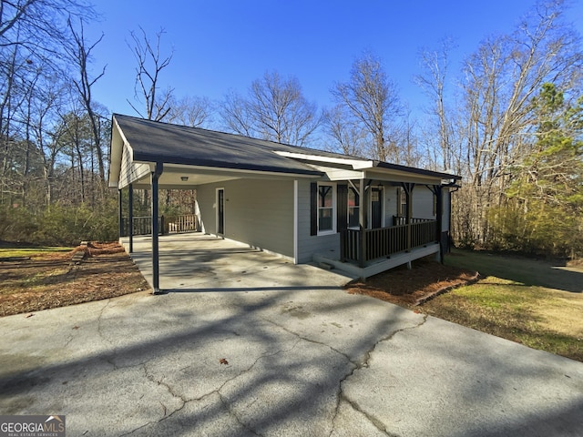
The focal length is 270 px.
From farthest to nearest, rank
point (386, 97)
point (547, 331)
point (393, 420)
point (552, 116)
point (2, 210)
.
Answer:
point (386, 97)
point (552, 116)
point (2, 210)
point (547, 331)
point (393, 420)

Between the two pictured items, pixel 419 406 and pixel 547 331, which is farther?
pixel 547 331

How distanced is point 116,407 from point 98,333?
157 centimetres

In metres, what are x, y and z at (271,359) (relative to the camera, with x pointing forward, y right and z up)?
(2.94, -0.21, -1.51)

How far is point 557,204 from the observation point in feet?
37.9

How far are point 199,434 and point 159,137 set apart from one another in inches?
216

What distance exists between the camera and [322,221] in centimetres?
780

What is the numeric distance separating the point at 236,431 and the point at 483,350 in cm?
305

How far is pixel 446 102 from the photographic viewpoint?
17.6 m

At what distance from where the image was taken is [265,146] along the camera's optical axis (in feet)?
30.0

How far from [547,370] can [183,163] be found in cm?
542

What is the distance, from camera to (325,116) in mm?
24250

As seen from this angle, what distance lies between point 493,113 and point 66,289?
20281 mm

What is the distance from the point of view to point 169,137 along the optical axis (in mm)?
5973

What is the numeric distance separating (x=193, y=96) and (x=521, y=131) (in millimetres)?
22762

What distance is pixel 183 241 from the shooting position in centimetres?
1075

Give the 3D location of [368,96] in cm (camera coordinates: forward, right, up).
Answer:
(2023, 568, 897)

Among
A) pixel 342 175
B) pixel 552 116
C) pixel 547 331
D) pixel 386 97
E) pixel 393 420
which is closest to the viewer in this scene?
pixel 393 420

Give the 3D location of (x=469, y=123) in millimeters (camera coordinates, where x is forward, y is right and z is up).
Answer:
(16484, 10702, 5721)

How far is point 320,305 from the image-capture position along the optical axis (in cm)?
457

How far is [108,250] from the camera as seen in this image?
898cm

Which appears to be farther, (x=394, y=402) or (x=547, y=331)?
(x=547, y=331)

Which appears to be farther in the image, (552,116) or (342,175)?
(552,116)
